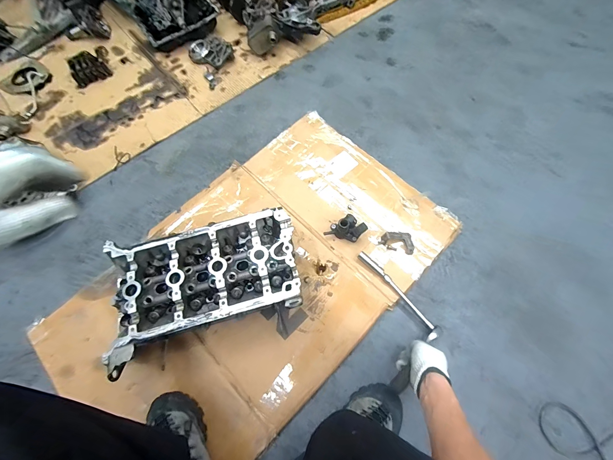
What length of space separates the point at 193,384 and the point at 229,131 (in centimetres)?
73.0

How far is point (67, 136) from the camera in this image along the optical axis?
0.88 m

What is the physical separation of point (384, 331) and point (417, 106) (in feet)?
2.34

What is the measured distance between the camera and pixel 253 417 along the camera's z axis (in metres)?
0.59

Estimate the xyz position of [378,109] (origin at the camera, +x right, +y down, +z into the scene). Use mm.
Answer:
(237, -394, 911)

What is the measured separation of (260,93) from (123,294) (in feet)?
2.52

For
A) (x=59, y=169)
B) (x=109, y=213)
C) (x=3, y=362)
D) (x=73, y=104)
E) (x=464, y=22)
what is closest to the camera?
(x=59, y=169)

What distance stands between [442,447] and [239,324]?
1.482 ft

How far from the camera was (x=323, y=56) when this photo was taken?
3.377 feet

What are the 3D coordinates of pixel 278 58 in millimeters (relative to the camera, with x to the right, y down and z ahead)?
(-104, -639, 1039)

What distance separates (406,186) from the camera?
2.539 feet

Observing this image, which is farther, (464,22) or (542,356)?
(464,22)

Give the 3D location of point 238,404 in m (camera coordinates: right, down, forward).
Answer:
(-0.146, 0.375, 0.597)

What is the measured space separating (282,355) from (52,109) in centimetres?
107.2

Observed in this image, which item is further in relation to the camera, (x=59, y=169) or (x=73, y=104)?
(x=73, y=104)

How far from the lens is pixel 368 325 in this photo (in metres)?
0.65

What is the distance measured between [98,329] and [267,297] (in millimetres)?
447

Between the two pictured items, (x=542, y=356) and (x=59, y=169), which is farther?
(x=542, y=356)

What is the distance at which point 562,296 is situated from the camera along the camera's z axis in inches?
26.70

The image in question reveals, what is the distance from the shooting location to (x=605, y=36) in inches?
39.96

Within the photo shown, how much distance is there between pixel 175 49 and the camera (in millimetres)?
1020

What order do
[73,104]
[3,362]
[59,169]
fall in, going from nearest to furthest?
[59,169], [3,362], [73,104]

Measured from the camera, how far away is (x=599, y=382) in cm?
61.9
